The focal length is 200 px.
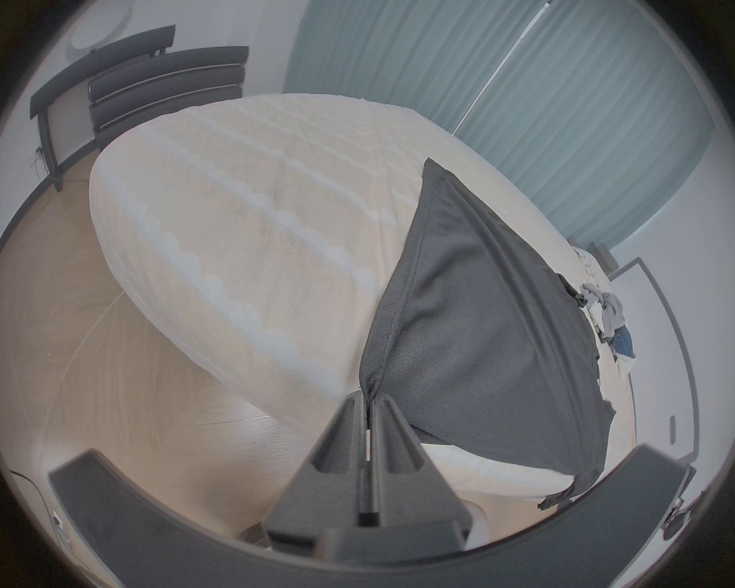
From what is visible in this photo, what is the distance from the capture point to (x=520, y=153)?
1007mm

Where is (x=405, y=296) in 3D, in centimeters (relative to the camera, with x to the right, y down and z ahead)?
(2.9, 0.2, 14.3)

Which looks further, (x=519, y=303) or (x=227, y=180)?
(x=519, y=303)

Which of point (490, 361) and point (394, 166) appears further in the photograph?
point (394, 166)

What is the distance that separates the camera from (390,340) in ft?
0.40

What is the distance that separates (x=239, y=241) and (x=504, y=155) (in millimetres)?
1750

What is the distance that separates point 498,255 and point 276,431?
0.57m

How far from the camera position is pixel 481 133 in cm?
104.6

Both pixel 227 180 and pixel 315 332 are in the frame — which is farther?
pixel 227 180

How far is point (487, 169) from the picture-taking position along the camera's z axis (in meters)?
0.74

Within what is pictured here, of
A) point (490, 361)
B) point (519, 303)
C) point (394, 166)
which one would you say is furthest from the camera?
point (394, 166)

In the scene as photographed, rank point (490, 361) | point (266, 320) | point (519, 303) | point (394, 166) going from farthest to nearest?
point (394, 166) > point (519, 303) > point (490, 361) > point (266, 320)

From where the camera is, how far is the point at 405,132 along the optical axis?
0.46 metres

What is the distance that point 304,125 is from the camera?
0.852ft

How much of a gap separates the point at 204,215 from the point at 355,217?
129 millimetres

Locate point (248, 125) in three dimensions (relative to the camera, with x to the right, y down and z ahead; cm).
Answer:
(-16.9, -24.3, 20.5)

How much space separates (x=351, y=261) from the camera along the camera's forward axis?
0.496 feet

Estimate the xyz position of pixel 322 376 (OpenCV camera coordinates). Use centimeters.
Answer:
(-2.6, 4.9, 11.2)

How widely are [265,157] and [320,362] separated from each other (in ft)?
0.72

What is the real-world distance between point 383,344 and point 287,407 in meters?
0.08

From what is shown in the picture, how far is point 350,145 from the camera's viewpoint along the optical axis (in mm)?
268

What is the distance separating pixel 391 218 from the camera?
19.9 centimetres

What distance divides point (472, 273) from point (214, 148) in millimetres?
326
